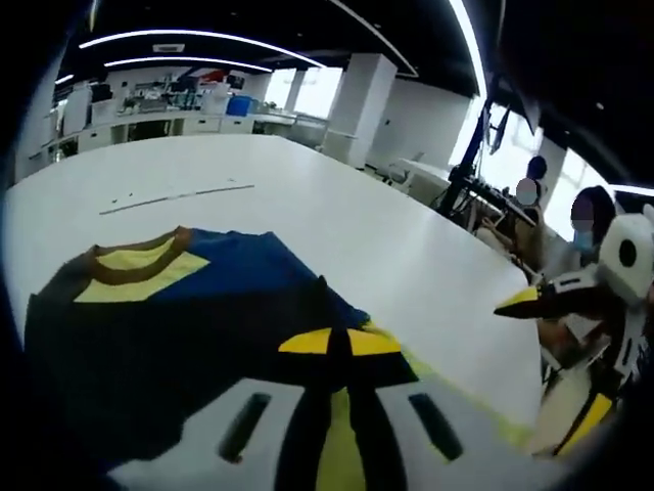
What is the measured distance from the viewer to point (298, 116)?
2.291 meters

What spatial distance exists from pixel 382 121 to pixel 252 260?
4922 mm

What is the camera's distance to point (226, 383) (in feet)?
0.324

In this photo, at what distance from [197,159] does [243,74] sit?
7045 mm

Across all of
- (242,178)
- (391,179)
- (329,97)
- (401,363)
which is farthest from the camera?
(329,97)

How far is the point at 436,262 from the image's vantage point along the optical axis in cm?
32.3

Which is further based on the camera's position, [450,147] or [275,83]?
[275,83]

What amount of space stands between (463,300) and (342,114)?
427.6cm

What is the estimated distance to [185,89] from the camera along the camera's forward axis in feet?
10.726

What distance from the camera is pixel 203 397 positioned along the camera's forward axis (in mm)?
84

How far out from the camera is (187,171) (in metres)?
0.351

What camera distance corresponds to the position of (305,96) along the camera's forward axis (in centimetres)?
466.6

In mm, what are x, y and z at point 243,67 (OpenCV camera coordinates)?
(-2785, -5240, 4417)

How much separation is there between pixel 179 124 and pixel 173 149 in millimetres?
1807

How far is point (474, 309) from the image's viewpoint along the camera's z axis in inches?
9.56

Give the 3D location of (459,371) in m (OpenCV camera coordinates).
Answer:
(0.118, 0.124, 0.153)

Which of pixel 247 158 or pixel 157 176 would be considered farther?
pixel 247 158
